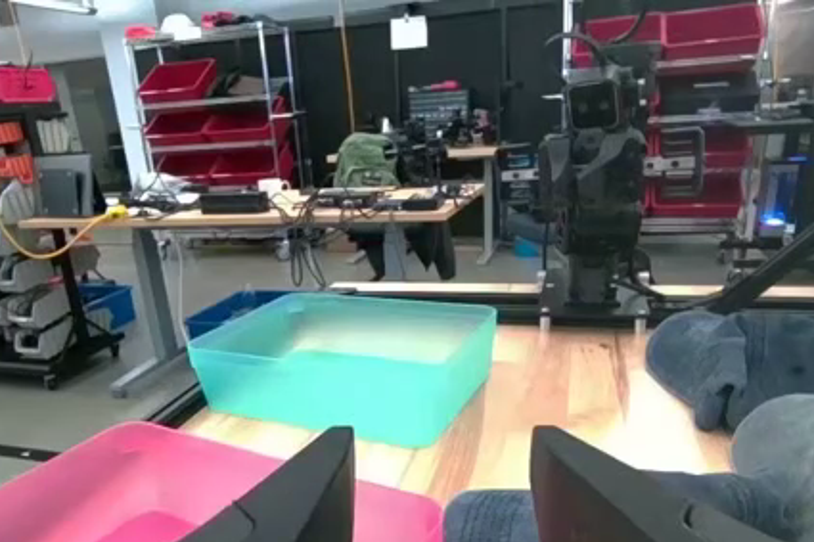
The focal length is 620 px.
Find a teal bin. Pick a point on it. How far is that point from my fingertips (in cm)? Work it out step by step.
Where the fingertips would meet: at (447, 458), depth ≈ 11.0 cm
Teal bin: at (276, 362), depth ≈ 57.2 cm
Forward = object depth - fingertip depth = 57.2 - 11.0 = 46.2 cm
Right of the fingertips ≈ -11.4 cm
Down from the fingertips ≈ -0.8 cm
Total distance = √(forward² + right² + down²) = √(46.2² + (-11.4)² + (-0.8)²) = 47.6 cm
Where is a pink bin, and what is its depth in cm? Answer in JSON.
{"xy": [75, 523], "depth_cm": 40.5}
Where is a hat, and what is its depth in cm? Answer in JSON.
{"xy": [736, 361], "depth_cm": 50.4}
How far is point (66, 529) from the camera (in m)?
0.400
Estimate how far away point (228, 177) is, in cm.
396.9
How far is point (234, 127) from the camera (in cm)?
391.5
